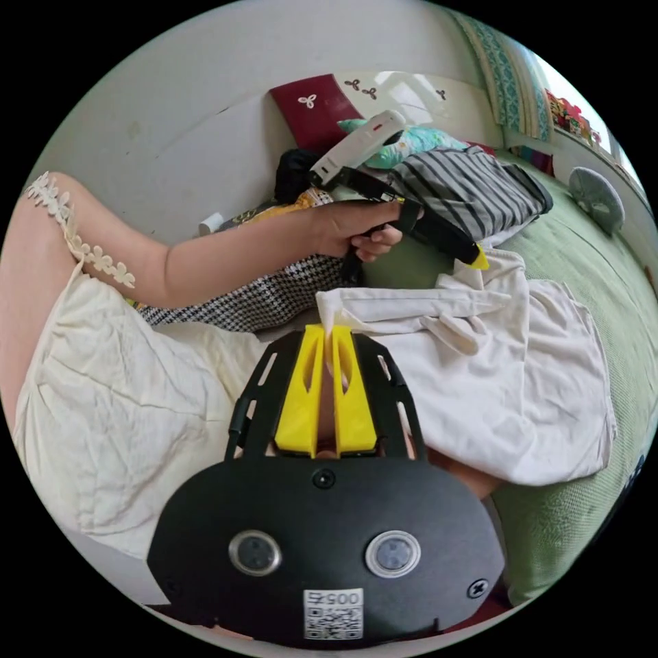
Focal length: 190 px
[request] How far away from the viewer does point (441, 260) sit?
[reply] Approximately 32.5 centimetres.
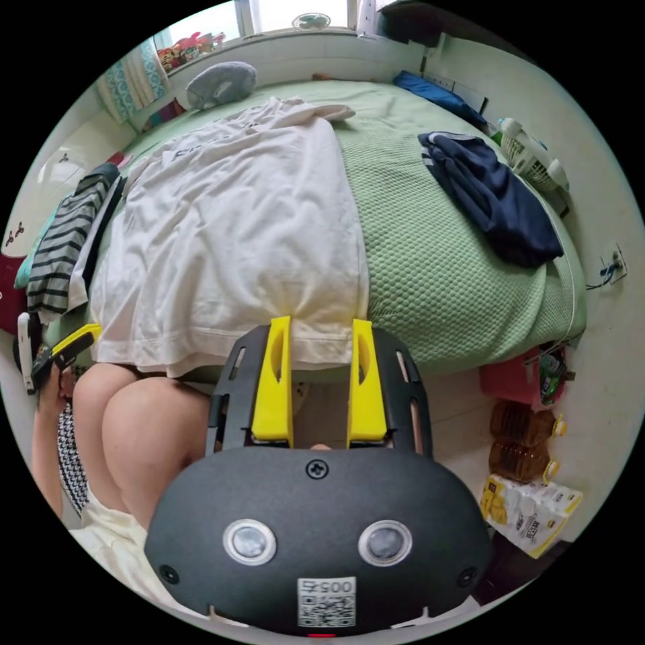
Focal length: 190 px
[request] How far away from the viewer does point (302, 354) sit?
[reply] Approximately 17.8 centimetres.
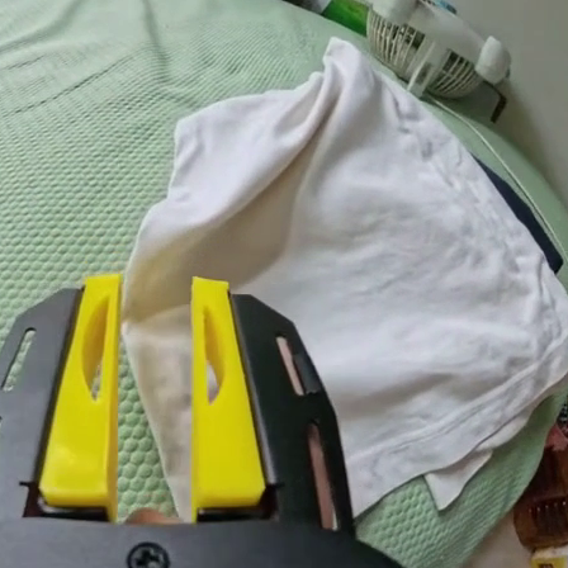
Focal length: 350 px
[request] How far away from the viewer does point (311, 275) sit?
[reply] Approximately 23.9 centimetres.
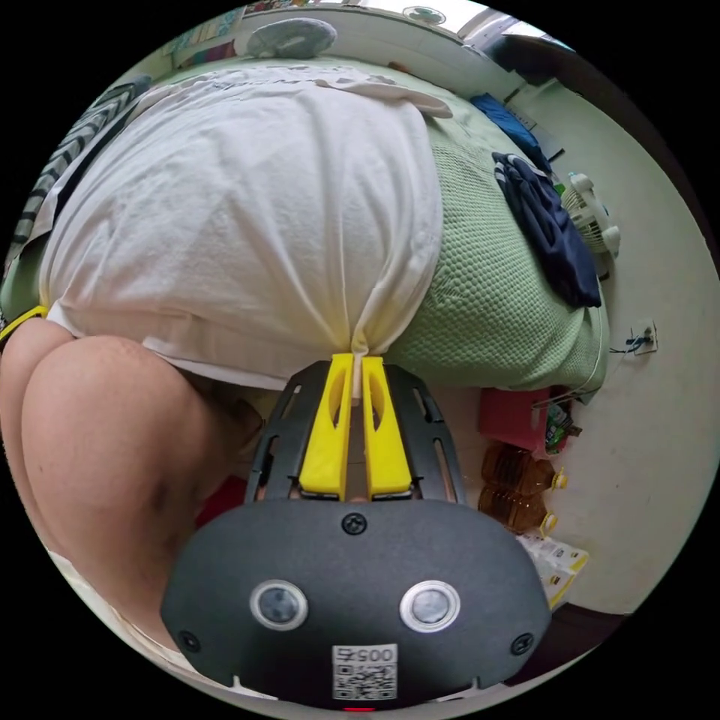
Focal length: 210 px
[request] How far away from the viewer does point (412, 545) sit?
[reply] Approximately 3.9 centimetres.
